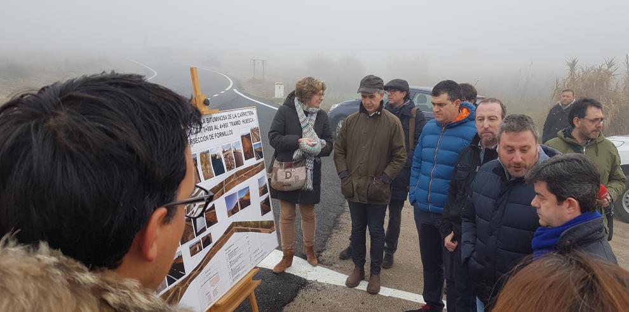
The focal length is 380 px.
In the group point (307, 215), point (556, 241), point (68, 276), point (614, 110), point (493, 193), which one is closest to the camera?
point (68, 276)

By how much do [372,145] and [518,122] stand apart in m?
1.53

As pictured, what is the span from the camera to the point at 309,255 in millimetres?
4227

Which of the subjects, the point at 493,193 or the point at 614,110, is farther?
the point at 614,110

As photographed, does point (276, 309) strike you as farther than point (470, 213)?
Yes

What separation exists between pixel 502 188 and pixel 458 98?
1157 millimetres

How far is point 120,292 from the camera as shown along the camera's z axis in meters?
0.79

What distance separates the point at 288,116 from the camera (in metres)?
3.98

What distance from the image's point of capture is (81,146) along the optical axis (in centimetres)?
76

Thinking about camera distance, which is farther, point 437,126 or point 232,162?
point 437,126

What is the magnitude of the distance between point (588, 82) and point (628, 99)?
1287mm

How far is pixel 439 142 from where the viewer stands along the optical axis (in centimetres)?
332

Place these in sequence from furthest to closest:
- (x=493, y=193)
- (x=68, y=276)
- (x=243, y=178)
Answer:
(x=243, y=178) → (x=493, y=193) → (x=68, y=276)

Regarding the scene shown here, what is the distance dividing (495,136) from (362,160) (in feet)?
4.18

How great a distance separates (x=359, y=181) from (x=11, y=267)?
3197 millimetres

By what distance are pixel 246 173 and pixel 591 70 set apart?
47.7 feet

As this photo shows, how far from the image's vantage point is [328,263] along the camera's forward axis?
4.30m

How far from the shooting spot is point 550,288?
3.50 ft

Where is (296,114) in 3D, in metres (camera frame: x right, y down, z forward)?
(-0.19, -0.44, 4.00)

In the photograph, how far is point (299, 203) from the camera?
404 cm

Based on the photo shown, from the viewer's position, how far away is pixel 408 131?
14.9 feet

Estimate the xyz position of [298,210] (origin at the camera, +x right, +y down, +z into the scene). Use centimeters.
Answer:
(-25, 83, 583)

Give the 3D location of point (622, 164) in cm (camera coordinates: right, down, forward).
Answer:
(494, 14, 614)
